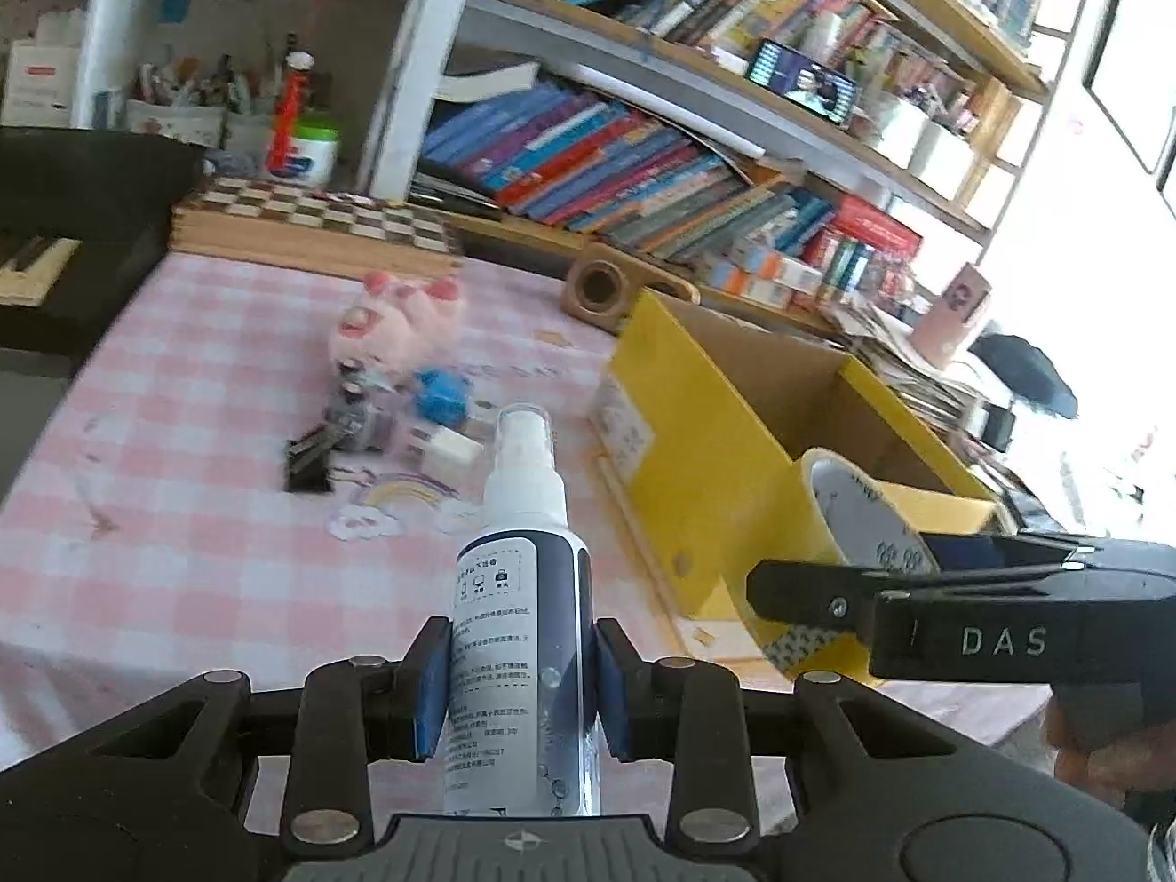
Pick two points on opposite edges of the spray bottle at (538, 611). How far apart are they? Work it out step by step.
Actual size ≈ 2.8 cm
Opposite edges: (451, 615), (593, 609)
Apparent size = √((593 − 451)² + (615 − 609)²) = 142 px
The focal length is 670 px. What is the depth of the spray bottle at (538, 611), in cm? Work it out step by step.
Distance = focal length × actual size / apparent size = 670 × 2.8 / 142 = 13.2 cm
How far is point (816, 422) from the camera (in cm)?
59.1
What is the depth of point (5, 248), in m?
0.43
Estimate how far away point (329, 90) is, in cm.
81.4
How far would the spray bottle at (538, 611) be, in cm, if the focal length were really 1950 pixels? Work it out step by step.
Distance = focal length × actual size / apparent size = 1950 × 2.8 / 142 = 38.5 cm
